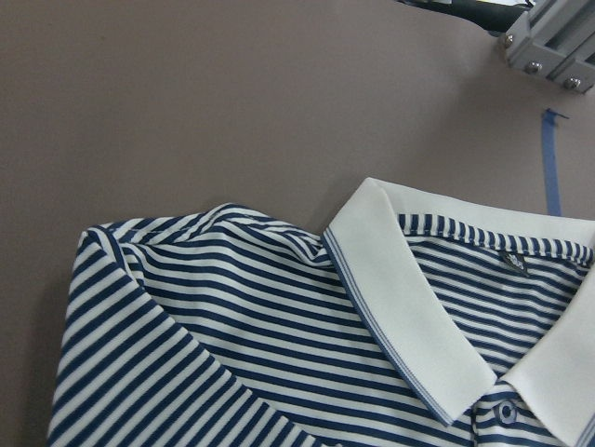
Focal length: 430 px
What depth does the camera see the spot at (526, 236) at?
9.4 in.
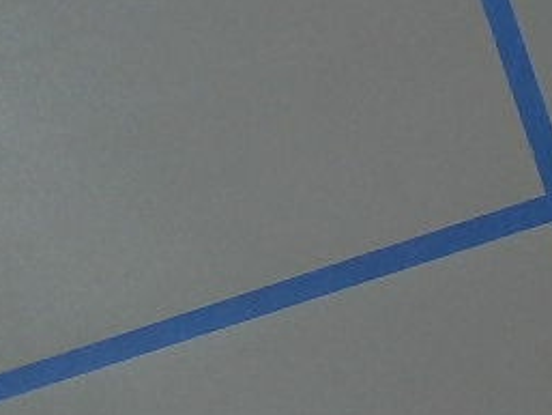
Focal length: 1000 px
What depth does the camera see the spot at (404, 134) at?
14.4 in.
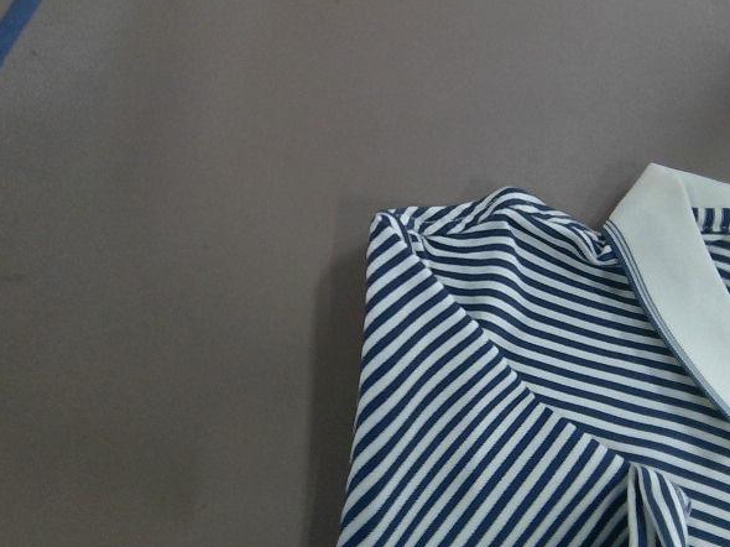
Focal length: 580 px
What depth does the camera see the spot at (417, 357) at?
7.7 in.
